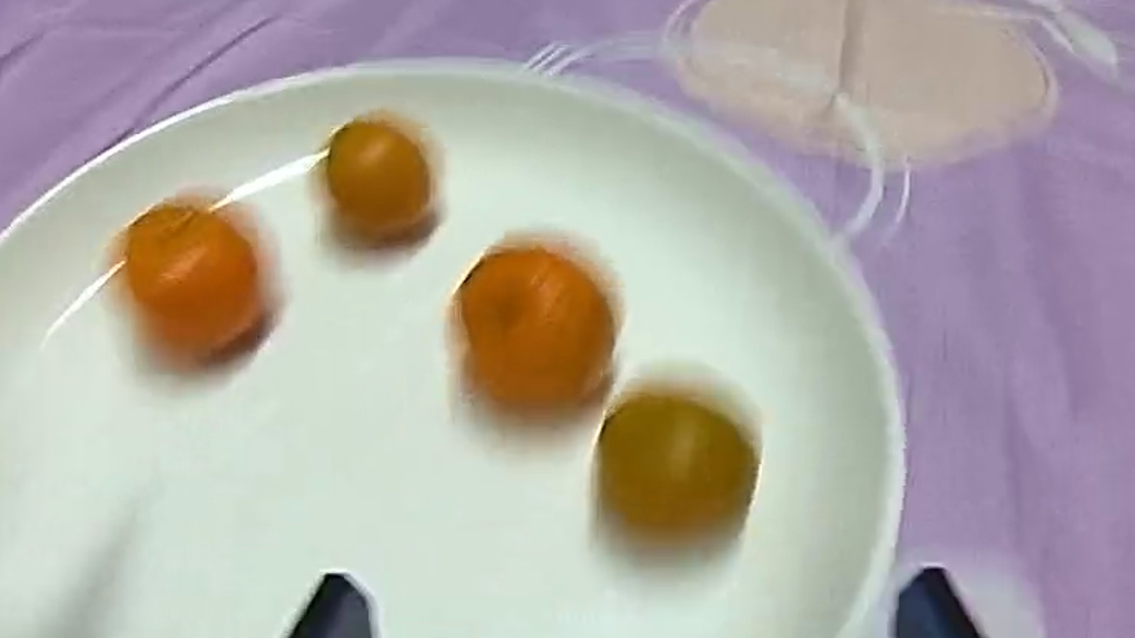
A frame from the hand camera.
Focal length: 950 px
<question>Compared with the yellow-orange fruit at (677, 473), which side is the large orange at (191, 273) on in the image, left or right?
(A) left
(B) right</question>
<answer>A</answer>
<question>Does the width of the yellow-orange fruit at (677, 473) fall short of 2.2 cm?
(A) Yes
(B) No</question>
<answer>B</answer>
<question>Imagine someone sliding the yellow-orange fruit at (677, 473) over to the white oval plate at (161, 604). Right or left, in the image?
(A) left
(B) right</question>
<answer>A</answer>
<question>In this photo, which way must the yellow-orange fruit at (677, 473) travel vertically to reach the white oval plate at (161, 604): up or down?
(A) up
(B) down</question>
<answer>B</answer>
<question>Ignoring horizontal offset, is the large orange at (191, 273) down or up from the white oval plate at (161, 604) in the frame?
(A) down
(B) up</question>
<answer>B</answer>
